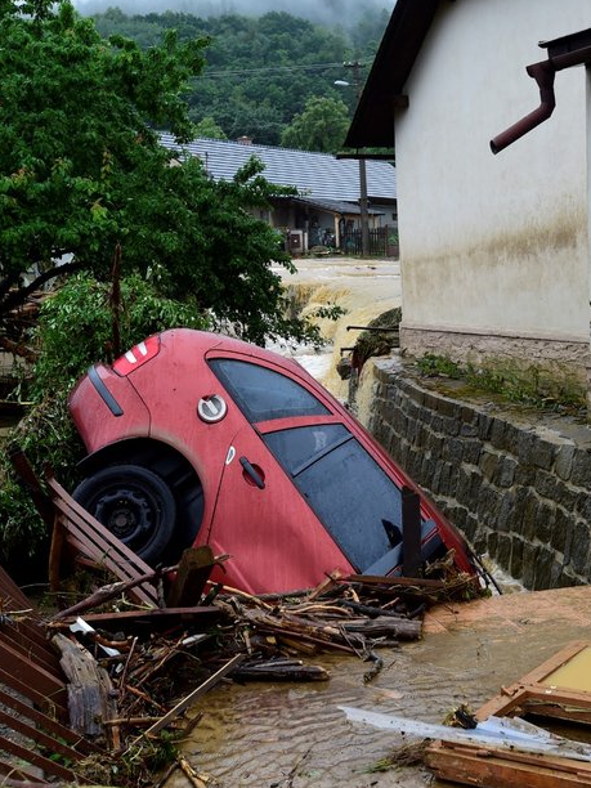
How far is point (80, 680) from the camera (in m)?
3.541
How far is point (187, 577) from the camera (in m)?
4.359
